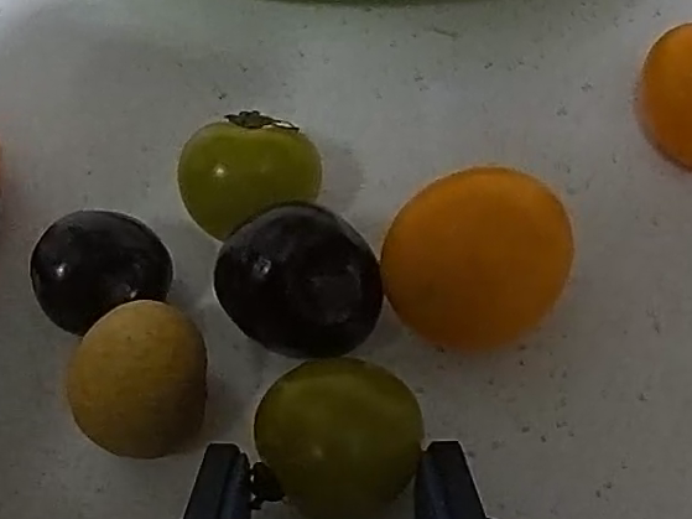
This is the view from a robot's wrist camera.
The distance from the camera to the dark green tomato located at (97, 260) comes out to 141 millimetres.
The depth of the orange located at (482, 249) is 127 millimetres.
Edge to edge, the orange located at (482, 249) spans 35 millimetres.
